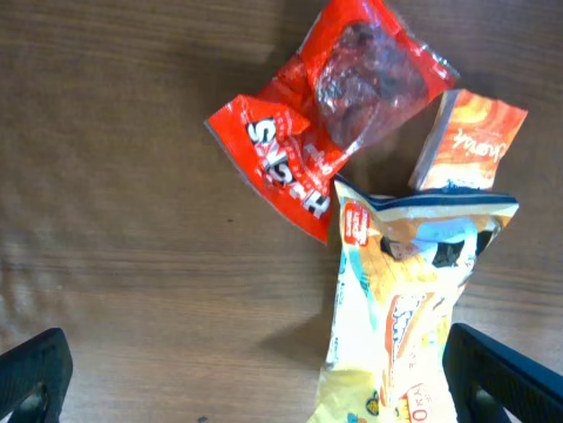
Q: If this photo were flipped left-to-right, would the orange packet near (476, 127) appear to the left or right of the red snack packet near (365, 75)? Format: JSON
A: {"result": "left"}
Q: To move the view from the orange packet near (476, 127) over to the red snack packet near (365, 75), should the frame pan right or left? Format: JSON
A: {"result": "left"}
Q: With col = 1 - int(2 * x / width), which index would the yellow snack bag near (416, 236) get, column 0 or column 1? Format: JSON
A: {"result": "column 0"}
